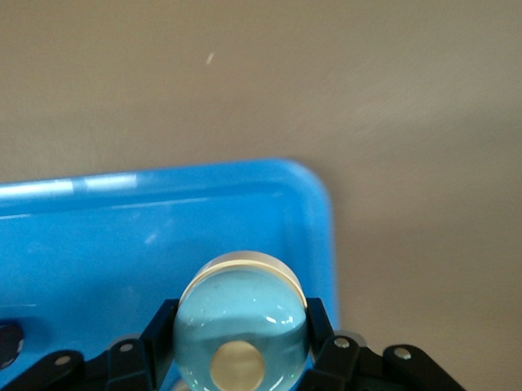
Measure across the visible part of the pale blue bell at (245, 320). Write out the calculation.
True size ≈ 5.5 cm
Opposite edges: (174, 320), (307, 320)
Apparent size = 307 - 174 = 133 px
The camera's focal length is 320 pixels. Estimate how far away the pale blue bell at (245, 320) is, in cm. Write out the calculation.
Distance from the camera = focal length · true size / apparent size = 320 · 5.5 / 133 = 13.2 cm
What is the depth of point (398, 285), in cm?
23.4
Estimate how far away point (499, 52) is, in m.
0.21
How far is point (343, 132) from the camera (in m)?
0.22
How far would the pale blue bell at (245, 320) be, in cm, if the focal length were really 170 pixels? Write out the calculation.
Distance from the camera = focal length · true size / apparent size = 170 · 5.5 / 133 = 7.0 cm
